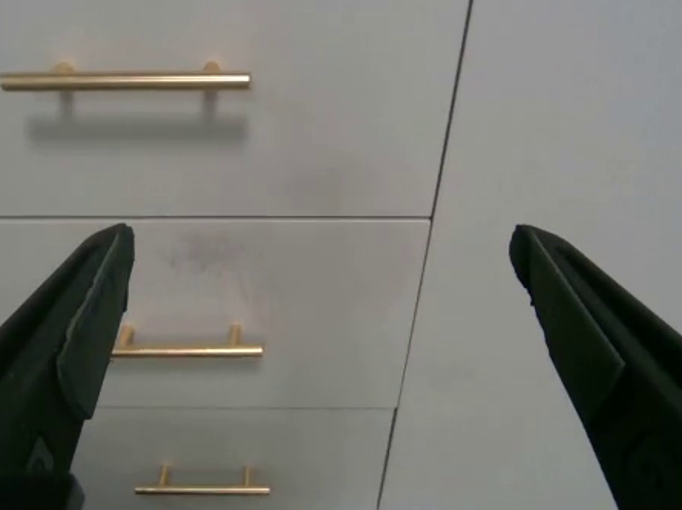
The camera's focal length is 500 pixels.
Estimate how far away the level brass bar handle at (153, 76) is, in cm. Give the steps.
Real span ≈ 14.3 cm
Opposite edges: (0, 76), (250, 76)
Span in the image = 250 - 0 = 250 px
Depth = focal length * real span / span in the image = 500 * 14.3 / 250 = 28.6 cm
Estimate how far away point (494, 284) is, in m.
0.427
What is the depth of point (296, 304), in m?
0.433
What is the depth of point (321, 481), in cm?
62.2
